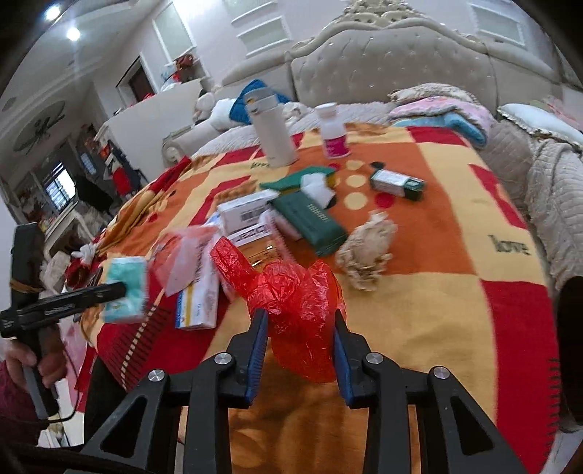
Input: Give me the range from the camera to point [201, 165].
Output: It's roughly 0.682 m from the lens.
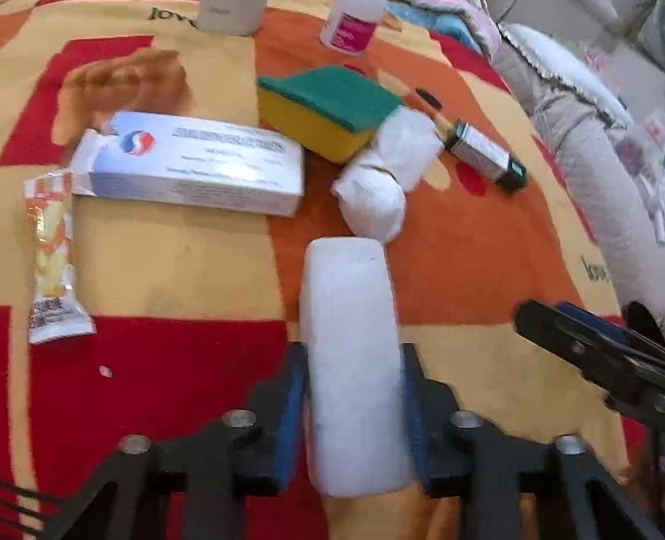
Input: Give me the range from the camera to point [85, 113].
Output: It's roughly 0.168 m from the lens.
